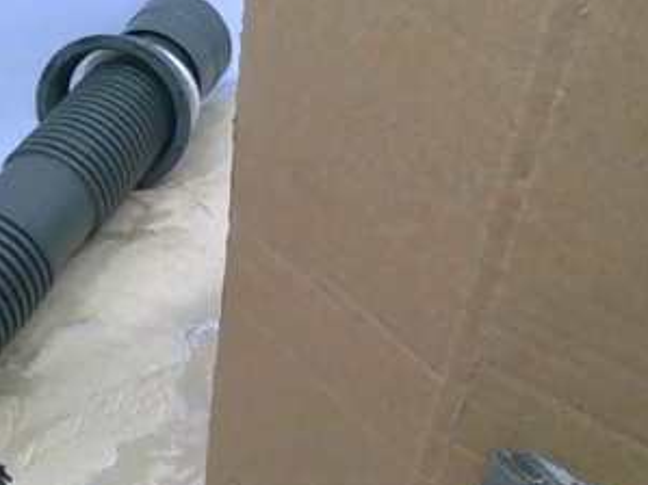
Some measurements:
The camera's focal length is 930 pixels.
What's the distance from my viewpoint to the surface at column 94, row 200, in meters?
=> 0.369 m.
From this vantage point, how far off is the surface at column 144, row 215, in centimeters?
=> 41.3 cm.
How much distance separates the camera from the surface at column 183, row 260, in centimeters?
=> 38.7 cm.
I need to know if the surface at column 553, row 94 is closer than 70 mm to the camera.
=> Nope.
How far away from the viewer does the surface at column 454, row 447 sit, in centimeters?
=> 16.4 cm.
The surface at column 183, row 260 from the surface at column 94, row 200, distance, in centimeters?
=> 4.4 cm.
